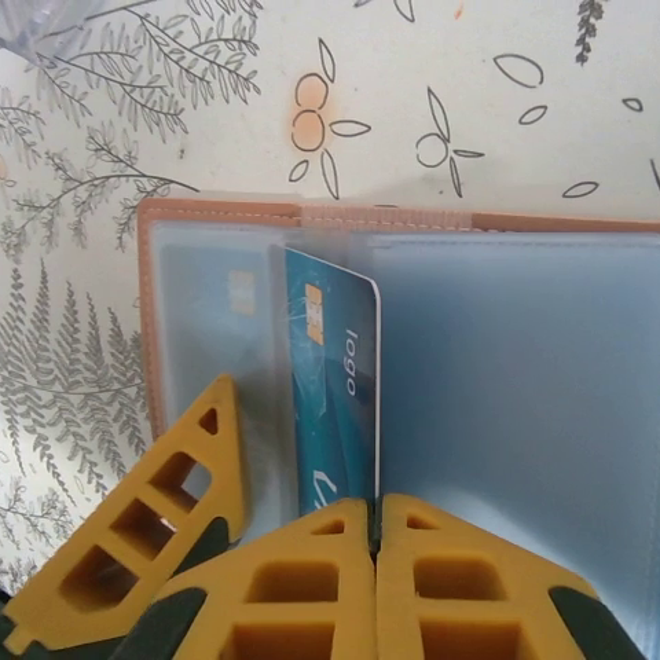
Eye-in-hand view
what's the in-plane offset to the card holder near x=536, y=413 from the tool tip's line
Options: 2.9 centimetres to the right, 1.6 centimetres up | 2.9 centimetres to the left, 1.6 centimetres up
2.9 centimetres to the right, 1.6 centimetres up

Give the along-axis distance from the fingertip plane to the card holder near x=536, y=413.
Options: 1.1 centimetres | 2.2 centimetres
1.1 centimetres

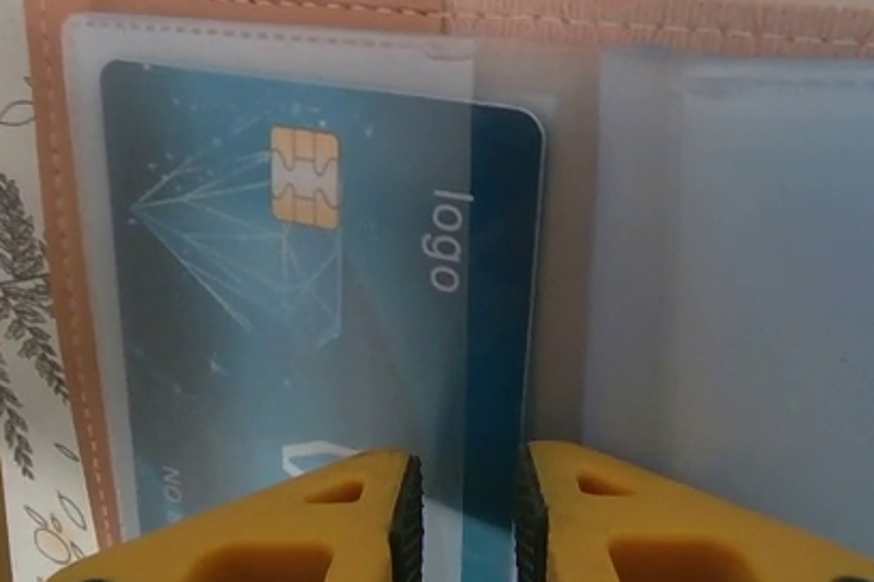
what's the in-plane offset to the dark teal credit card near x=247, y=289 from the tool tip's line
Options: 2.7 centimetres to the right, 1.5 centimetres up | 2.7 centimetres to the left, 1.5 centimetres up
2.7 centimetres to the left, 1.5 centimetres up

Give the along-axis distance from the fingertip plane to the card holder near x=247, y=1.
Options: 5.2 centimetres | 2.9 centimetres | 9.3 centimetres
2.9 centimetres

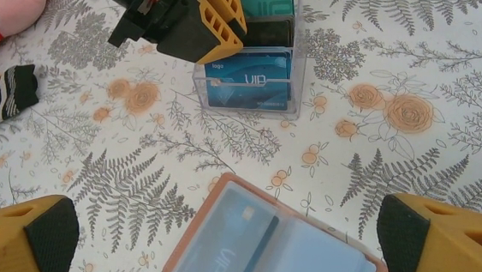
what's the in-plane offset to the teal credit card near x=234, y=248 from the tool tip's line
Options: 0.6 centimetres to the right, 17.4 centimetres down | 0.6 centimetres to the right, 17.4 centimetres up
0.6 centimetres to the right, 17.4 centimetres down

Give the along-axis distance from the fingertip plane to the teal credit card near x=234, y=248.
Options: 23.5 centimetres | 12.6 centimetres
12.6 centimetres

